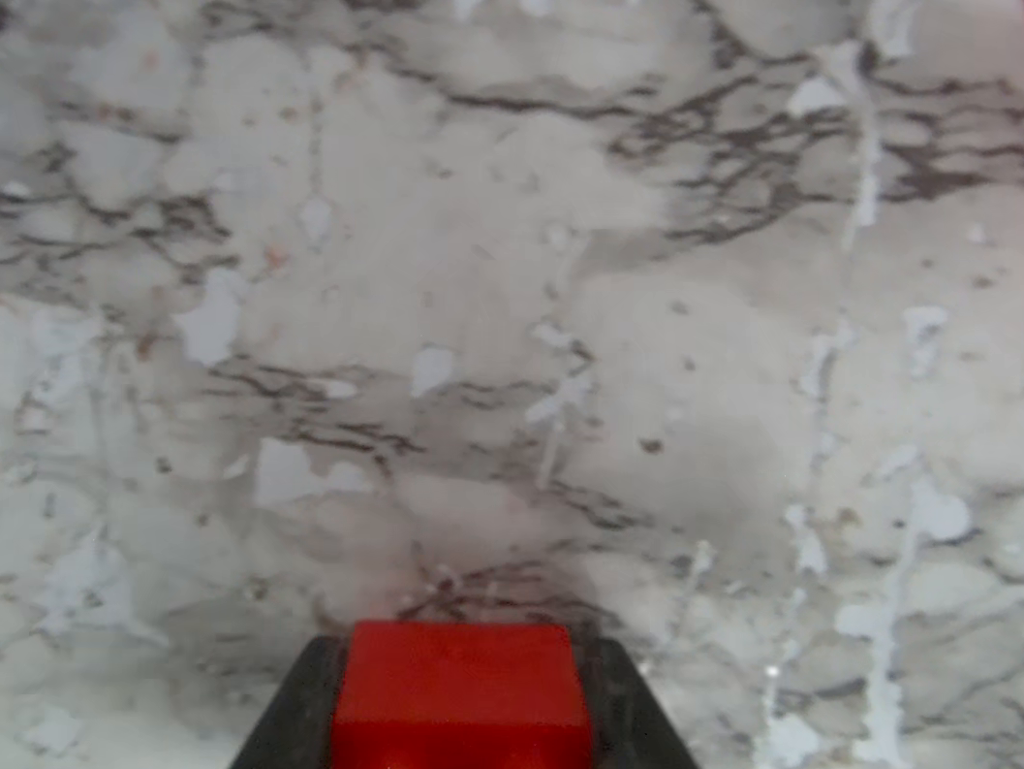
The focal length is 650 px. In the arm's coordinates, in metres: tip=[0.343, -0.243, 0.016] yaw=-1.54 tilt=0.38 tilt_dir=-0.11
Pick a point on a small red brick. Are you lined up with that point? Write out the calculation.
Small red brick: pixel (459, 741)
Going straight down, the gripper lands at: (456, 664)
Error right in the image ≈ -0.001 m
Error up in the image ≈ 0.006 m, after correcting for the viewing angle (in raw pixels, the point is below the landing spot)
Image right, in the arm's axes = (cos(yaw), sin(yaw)) = (cos(-1.54), sin(-1.54)) = (0.031, -1.000)
Image up, in the arm's axes = (-sin(yaw), cos(yaw)) = (1.000, 0.031)
Move = error right · image right + error up · image up = -0.001 · (0.031, -1.000) + 0.006 · (1.000, 0.031) = (0.006, 0.001) m
New position = tip + move = (0.343, -0.243) + (0.006, 0.001) = (0.349, -0.242) m
Length of the move = √(0.006² + 0.001²) = 0.006 m
Lined up (within 0.02 m)? 0.006 < 0.02, so yes
